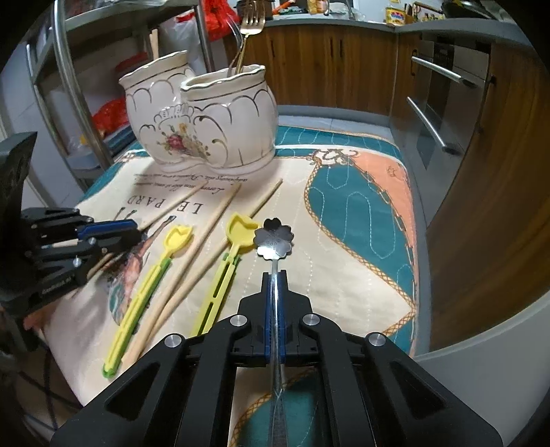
The flower spoon at x=274, y=237 vs the spot at x=275, y=201: is the first one nearer the camera? Yes or no?

yes

The spot at x=109, y=311 vs the spot at x=172, y=128: is the first one nearer the camera? Yes or no?

yes

The spot at x=422, y=111 vs the spot at x=414, y=301: is the first one nearer the camera? Yes or no?

no

The spot at x=288, y=213 vs the spot at x=362, y=84: is the first one nearer the camera? Yes or no?

yes

